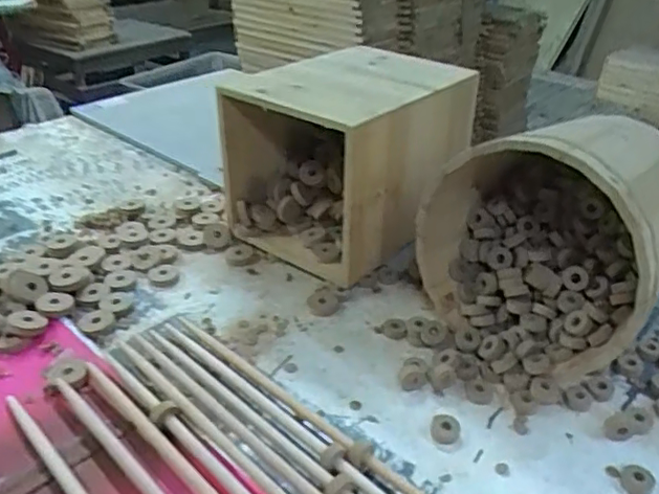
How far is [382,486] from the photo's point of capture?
1.535 feet

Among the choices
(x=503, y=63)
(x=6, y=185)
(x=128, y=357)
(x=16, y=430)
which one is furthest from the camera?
(x=503, y=63)

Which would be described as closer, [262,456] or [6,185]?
[262,456]

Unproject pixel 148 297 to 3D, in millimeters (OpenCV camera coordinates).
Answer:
(-206, 58, 686)

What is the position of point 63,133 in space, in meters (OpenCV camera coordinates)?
(-0.482, -0.206, 1.104)

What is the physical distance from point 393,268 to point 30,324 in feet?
1.306

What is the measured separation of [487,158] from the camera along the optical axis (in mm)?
527

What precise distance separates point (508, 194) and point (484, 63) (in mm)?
1027

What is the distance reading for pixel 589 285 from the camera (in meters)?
0.568

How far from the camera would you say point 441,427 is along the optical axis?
0.509 meters

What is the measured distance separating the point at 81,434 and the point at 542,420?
40.3 cm

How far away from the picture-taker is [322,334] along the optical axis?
63.2cm

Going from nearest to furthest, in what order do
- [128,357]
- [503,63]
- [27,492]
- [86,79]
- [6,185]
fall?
1. [27,492]
2. [128,357]
3. [6,185]
4. [503,63]
5. [86,79]

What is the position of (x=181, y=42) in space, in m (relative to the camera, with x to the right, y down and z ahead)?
(-0.655, -0.912, 2.672)

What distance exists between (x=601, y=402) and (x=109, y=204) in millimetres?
692

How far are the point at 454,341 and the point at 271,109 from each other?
1.055 ft

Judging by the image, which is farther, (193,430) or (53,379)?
(53,379)

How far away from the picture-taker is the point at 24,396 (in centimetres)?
55.0

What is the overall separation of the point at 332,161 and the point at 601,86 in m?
1.993

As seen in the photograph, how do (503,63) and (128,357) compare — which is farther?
(503,63)

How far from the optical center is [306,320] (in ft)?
2.138

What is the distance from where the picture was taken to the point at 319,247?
0.728m

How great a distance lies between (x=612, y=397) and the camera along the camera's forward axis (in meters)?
0.540
